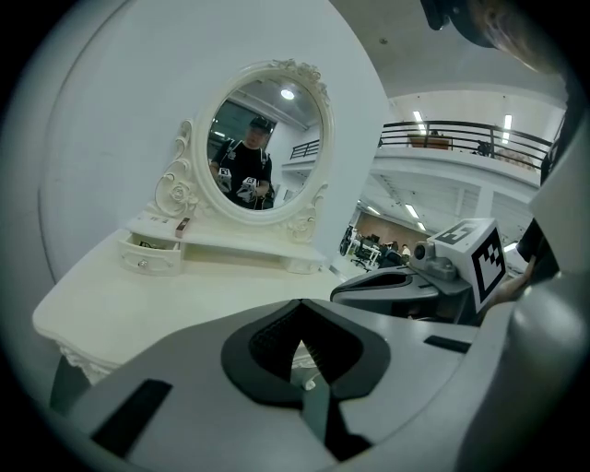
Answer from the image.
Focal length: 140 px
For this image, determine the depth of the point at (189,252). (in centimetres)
Roughly 41.4cm
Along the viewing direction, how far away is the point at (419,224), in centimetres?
Roughly 368.0cm
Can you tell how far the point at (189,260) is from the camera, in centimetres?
Roughly 37.8cm
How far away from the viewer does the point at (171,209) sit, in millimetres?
Roughly 368mm
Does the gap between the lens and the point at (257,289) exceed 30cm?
Yes
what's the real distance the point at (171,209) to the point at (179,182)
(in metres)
Roughly 0.096m
